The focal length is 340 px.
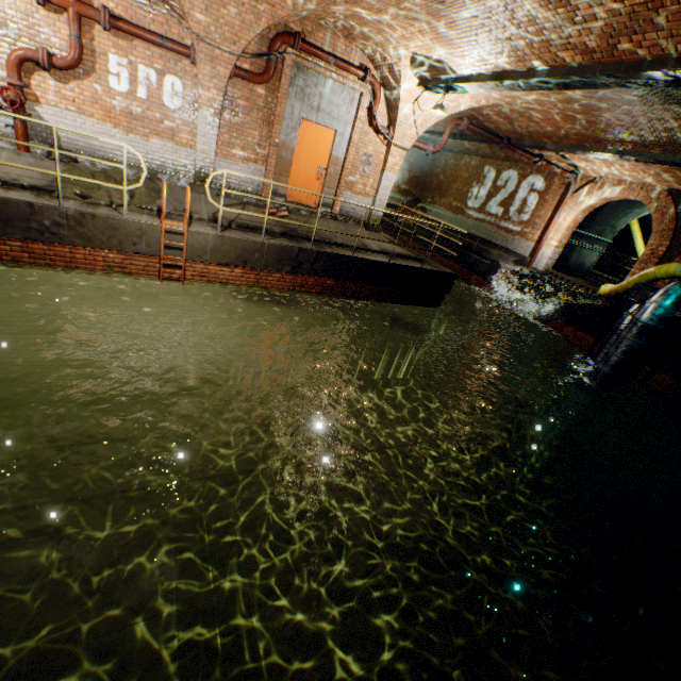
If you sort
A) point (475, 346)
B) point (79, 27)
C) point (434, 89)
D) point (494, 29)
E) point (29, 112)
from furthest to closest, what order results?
point (475, 346) → point (434, 89) → point (29, 112) → point (79, 27) → point (494, 29)

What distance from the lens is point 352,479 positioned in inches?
371

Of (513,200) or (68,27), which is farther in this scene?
(513,200)

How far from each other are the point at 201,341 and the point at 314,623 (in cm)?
656

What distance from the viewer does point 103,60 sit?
23.1 feet

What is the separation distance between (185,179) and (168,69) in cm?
220

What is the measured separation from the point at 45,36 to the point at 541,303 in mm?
16037

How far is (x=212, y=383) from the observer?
959 centimetres

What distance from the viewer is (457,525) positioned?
914 cm

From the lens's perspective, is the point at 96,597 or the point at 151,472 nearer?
the point at 96,597

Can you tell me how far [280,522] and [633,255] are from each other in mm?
29608

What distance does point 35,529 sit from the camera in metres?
6.27

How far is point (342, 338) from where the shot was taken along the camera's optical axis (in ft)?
35.2

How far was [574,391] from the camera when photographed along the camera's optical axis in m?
11.4

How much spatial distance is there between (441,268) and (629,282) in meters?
5.72

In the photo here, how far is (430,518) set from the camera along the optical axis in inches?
350

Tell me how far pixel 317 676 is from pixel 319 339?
288 inches

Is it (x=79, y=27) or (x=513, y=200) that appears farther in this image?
(x=513, y=200)

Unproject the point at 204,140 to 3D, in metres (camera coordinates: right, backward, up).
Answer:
(-3.30, -8.29, 4.86)

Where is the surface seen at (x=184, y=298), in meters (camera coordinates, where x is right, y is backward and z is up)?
(-3.68, -8.03, 0.99)

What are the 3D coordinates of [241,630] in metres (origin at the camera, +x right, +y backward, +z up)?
(-1.70, -5.81, -4.95)

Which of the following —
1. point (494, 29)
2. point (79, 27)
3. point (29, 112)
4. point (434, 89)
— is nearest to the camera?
point (494, 29)

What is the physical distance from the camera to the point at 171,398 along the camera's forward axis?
9047mm
